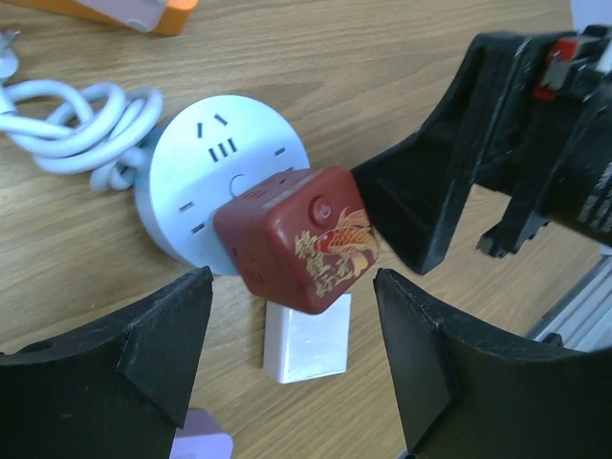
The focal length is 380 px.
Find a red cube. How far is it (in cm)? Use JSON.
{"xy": [296, 234], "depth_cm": 16.0}
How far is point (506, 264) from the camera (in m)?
0.414
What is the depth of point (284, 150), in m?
0.223
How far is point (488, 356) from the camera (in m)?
0.064
